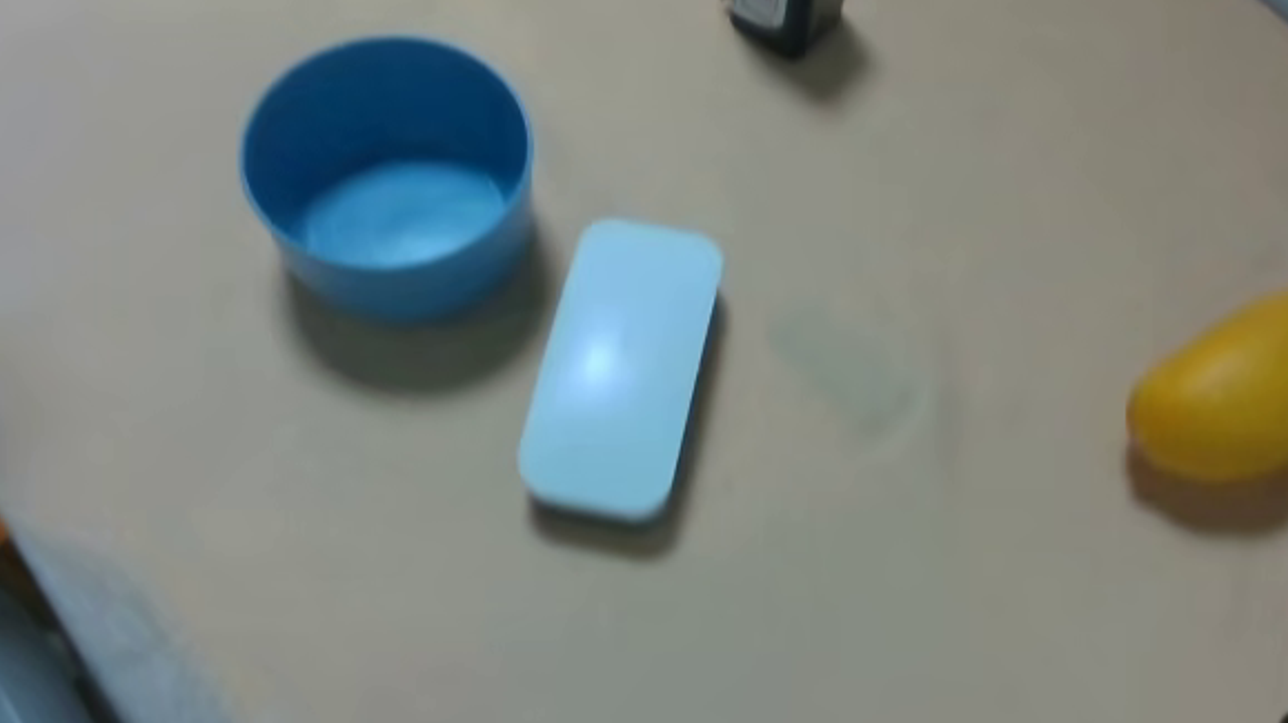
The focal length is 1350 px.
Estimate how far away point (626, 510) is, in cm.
51.2
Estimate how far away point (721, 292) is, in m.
0.574
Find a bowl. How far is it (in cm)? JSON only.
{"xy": [390, 163], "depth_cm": 59.1}
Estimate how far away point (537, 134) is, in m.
0.603
